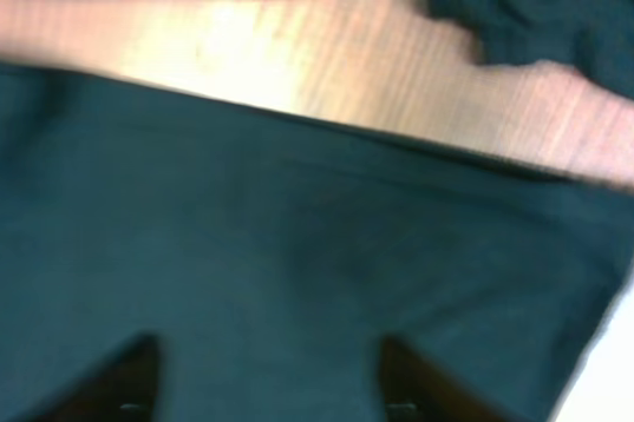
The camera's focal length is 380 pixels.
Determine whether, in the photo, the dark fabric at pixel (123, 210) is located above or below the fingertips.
above
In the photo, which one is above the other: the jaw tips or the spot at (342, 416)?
the jaw tips
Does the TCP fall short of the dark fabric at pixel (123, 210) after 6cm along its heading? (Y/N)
Y
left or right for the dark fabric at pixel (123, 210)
left
